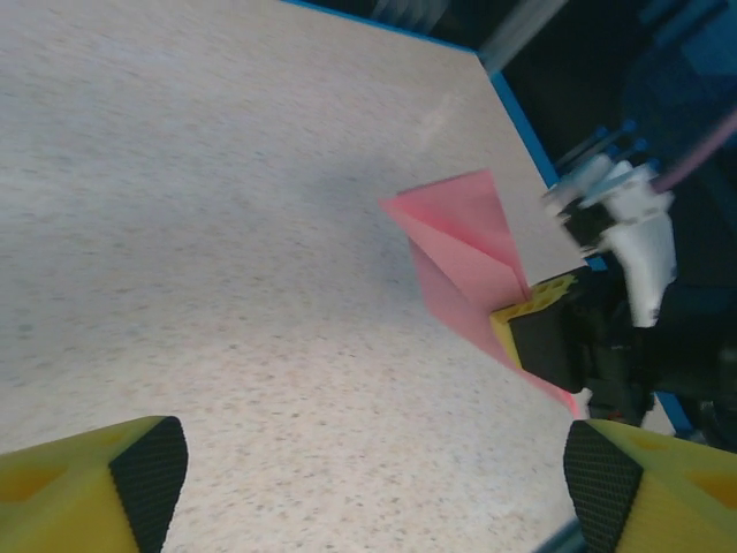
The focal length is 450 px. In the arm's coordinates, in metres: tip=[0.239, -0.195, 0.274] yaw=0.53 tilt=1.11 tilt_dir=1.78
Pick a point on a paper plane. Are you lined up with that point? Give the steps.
Paper plane: pixel (461, 241)
Spot straight below the gripper: (157, 508)
Gap right in the picture ≈ 0.119 m
Gap up in the picture ≈ 0.149 m
Picture right, in the arm's axes = (cos(yaw), sin(yaw)) = (cos(0.53), sin(0.53)) = (0.863, 0.506)
Picture up, in the arm's axes = (-sin(yaw), cos(yaw)) = (-0.506, 0.863)
Move = gap right · picture right + gap up · picture up = 0.119 · (0.863, 0.506) + 0.149 · (-0.506, 0.863) = (0.027, 0.189) m
Goal = tip + move = (0.239, -0.195) + (0.027, 0.189) = (0.266, -0.006) m
Length of the move = √(0.027² + 0.189²) = 0.191 m
Lined up (within 0.02 m)? 0.191 ≥ 0.02, so no
